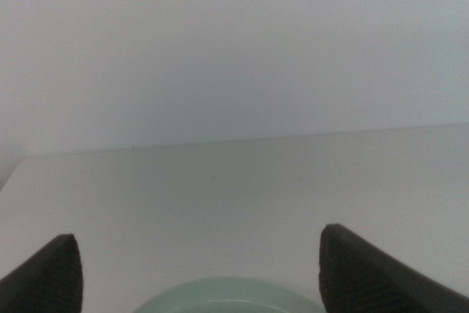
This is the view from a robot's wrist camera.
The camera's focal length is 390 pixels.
The in-plane displacement between the gripper axis and the mint green bowl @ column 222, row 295 amounts to 2.5 cm to the right and 16.7 cm down.
Along where the gripper points, the separation between its tips and the mint green bowl is 18.2 cm.
